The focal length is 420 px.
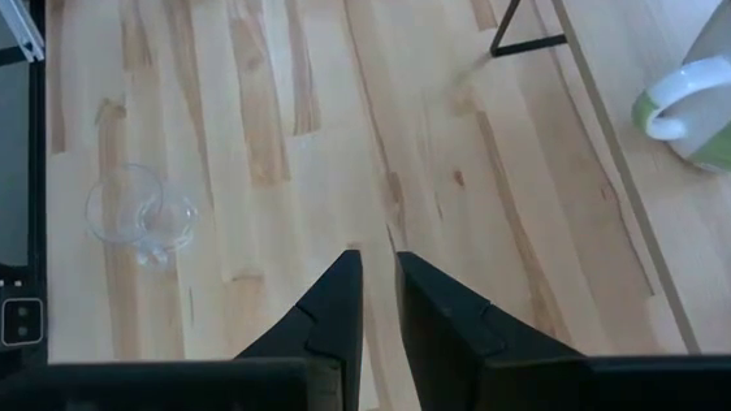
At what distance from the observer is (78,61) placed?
19.38 inches

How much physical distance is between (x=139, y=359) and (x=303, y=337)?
427 mm

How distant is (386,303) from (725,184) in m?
0.276

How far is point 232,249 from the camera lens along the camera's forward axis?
17.05 inches

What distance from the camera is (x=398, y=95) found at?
0.470m

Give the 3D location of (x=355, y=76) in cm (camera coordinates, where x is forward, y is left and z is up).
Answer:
(47.8, 1.2, 14.7)

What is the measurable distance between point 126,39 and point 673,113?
1.823ft

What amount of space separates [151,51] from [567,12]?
1.470 ft

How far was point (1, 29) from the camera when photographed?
550mm

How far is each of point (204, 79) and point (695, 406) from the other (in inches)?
20.50

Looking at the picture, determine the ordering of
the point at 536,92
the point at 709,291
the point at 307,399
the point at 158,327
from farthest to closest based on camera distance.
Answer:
the point at 536,92 → the point at 158,327 → the point at 709,291 → the point at 307,399

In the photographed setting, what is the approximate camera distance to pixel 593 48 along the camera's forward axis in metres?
0.313

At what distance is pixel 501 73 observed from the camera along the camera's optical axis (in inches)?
18.63

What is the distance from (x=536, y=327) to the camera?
16.10 inches

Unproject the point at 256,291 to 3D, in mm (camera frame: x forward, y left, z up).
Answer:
(422, 110, -87)

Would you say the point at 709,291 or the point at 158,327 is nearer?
the point at 709,291

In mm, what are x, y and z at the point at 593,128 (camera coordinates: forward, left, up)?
(455, -242, 82)

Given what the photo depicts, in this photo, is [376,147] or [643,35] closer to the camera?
[643,35]

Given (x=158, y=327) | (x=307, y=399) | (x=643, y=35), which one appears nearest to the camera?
(x=307, y=399)

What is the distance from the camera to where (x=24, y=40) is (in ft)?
1.573

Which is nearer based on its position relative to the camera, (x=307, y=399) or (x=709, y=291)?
(x=307, y=399)

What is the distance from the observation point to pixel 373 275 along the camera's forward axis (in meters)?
0.424
